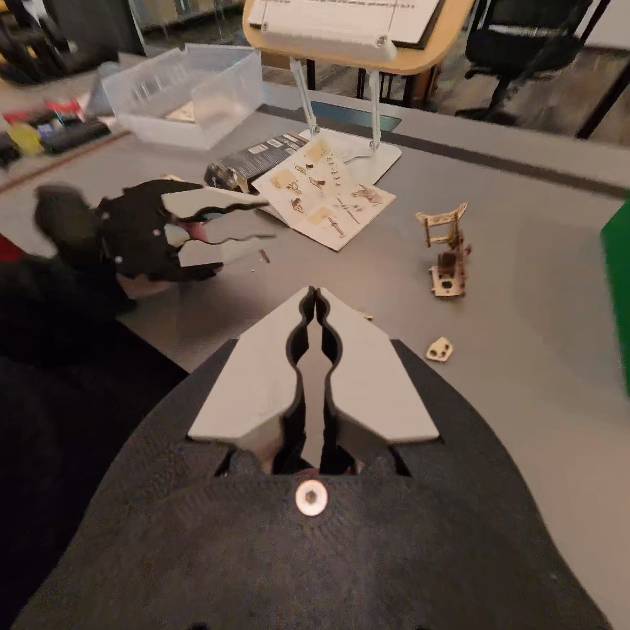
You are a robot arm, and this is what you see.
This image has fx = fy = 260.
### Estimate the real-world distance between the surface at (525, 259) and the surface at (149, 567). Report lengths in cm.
~45.4 cm

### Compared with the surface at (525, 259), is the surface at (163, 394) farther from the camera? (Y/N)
N

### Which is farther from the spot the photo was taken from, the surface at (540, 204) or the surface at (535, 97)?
the surface at (535, 97)

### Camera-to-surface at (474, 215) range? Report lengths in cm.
~40.9 cm

